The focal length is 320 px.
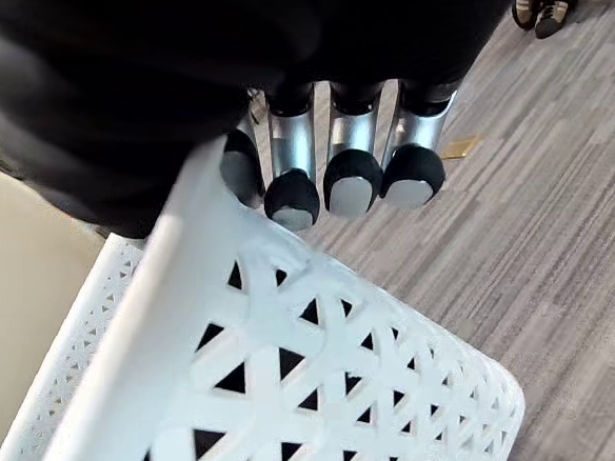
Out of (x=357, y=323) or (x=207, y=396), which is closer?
(x=207, y=396)

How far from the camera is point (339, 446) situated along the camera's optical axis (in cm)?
7.8

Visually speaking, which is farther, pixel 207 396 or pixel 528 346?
pixel 528 346

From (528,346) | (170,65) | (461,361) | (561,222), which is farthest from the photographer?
(561,222)

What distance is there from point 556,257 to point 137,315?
839 millimetres

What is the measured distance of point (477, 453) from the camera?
139 mm

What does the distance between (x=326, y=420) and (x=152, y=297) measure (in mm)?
52

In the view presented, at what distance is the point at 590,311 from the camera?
1.891ft

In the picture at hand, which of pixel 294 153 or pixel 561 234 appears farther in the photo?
pixel 561 234

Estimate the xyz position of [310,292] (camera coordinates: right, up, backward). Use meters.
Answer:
(0.001, -0.016, -0.081)

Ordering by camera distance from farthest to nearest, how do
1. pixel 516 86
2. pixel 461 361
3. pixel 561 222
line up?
pixel 516 86 > pixel 561 222 > pixel 461 361

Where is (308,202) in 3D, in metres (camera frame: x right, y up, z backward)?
(0.000, 0.009, -0.107)

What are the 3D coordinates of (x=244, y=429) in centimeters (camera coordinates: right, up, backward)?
(-1.4, -4.4, -6.7)

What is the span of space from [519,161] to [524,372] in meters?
0.619

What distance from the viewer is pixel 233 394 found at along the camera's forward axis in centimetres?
6.6

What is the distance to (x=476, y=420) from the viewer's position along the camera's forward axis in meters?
0.137

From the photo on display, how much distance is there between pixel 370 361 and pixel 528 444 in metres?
0.600

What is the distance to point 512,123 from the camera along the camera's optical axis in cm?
106.6

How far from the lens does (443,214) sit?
0.980 metres

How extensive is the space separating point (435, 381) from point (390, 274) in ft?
2.805

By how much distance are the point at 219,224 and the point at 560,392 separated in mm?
683

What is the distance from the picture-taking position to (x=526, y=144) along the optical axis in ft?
3.163

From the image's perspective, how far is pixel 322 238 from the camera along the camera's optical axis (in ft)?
4.359
